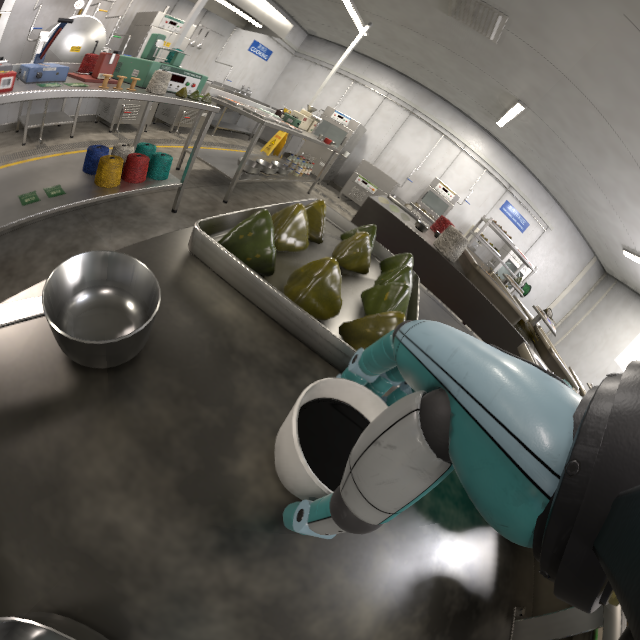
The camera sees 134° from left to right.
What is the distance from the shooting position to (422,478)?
7.4 centimetres

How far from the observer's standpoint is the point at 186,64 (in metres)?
2.552

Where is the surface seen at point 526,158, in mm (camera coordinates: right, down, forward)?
(3682, -2880, 3286)

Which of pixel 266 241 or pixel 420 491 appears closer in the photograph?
pixel 420 491

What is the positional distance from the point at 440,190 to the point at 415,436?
498.3 centimetres

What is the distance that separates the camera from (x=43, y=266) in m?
0.826

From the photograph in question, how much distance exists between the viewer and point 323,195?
4241mm

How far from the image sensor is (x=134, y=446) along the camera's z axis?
5.12 inches

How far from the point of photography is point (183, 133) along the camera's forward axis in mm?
3203

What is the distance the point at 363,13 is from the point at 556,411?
4692 mm

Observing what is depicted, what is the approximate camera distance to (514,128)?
2.697 m

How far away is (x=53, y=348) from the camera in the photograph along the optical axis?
5.07 inches

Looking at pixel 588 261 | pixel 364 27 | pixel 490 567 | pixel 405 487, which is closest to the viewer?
pixel 405 487

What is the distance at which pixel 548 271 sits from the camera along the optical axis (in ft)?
13.962

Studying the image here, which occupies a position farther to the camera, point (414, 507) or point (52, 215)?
point (52, 215)

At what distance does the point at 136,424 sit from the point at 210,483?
61 millimetres

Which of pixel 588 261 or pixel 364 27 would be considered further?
pixel 588 261

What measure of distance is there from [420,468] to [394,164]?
18.556 feet

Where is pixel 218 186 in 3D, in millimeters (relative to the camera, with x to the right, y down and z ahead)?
(-1017, -1338, 2390)

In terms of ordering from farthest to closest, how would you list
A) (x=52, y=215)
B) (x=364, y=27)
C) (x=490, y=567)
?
(x=364, y=27) → (x=52, y=215) → (x=490, y=567)

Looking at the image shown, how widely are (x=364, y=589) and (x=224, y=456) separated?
0.480 feet

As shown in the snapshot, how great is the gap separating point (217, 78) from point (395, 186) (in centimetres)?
382.7

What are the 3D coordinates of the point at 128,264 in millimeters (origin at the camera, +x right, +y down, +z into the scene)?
(-148, -43, 173)
